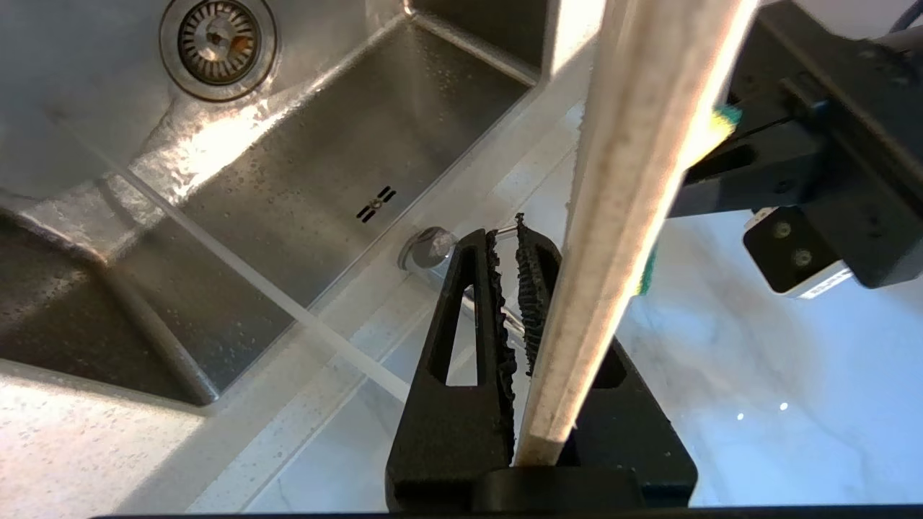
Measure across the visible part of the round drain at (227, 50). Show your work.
True size ≈ 11.1 cm
Edge pixels: (161, 50), (275, 50)
Size in pixels = 275 - 161 = 114 px
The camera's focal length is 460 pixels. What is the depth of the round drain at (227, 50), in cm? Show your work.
Depth = focal length * true size / size in pixels = 460 * 11.1 / 114 = 44.8 cm
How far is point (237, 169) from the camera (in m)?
0.52
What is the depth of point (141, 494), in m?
0.39
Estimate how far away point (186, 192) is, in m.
0.50
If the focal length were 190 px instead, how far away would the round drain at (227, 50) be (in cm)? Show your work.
Depth = focal length * true size / size in pixels = 190 * 11.1 / 114 = 18.5 cm
